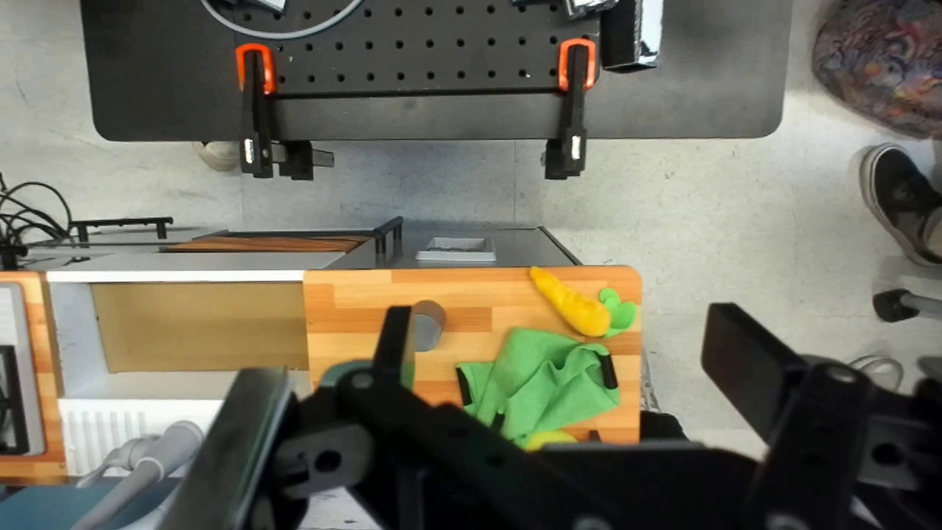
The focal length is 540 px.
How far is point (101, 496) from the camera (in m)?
0.58
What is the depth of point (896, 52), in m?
0.98
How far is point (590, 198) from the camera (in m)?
1.15
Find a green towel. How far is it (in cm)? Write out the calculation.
Pixel: (541, 387)
Endpoints: (517, 328), (555, 429)
Size in the image = sqrt((555 - 517)**2 + (429 - 328)**2) = 108 px
True size ~ 12.3 cm
Distance from the camera = focal length * true size / size in the image = 540 * 12.3 / 108 = 61.5 cm
